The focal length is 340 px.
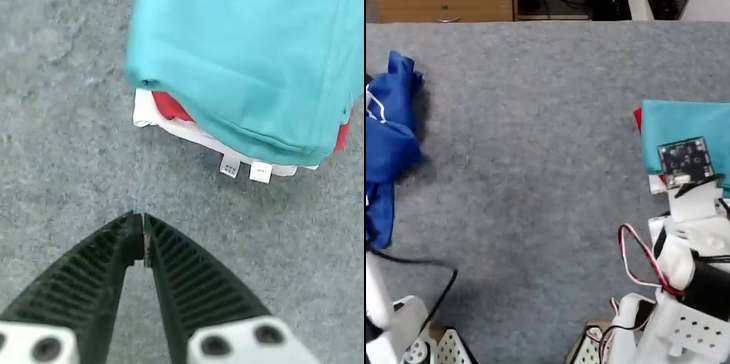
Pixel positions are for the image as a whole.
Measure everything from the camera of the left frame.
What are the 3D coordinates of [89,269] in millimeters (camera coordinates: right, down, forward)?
(-27, 26, 100)

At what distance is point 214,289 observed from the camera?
95 mm

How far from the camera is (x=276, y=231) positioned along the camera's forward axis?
290 millimetres

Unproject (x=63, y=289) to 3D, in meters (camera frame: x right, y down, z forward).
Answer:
(-0.032, 0.029, 0.091)

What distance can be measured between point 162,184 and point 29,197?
0.09 metres

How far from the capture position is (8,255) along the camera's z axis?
0.22m

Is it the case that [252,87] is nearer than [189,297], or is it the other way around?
[189,297]

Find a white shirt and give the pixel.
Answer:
(190,131)

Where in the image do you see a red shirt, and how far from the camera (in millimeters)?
(169, 106), 222 millimeters

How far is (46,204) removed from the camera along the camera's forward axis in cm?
23.2

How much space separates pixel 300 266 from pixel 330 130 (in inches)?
4.87

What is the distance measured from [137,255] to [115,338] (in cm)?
13.9

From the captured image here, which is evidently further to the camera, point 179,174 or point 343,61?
point 179,174

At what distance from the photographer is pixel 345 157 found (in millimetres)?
322

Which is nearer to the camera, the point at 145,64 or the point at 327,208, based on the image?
the point at 145,64

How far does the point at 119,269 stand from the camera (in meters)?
0.11

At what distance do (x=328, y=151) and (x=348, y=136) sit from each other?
0.387 feet

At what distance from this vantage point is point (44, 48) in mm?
242

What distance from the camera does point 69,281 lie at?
3.72 inches
